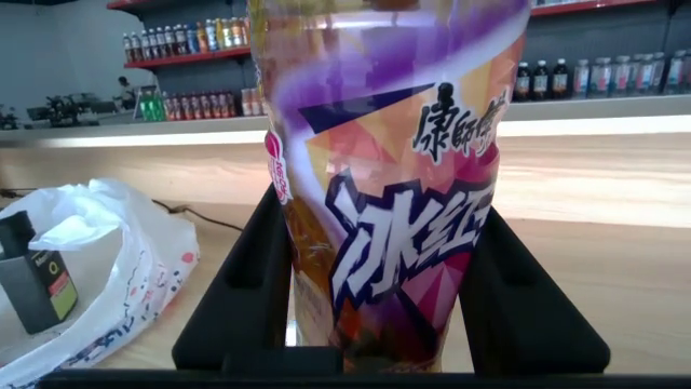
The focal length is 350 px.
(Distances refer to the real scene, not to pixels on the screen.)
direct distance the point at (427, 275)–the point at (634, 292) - 45.4cm
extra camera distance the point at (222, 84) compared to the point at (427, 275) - 219.2cm
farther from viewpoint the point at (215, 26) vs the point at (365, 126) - the point at (215, 26)
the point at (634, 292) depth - 39.8cm
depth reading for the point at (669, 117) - 39.8cm
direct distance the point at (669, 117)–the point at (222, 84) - 230.3cm
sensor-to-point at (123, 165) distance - 79.6cm
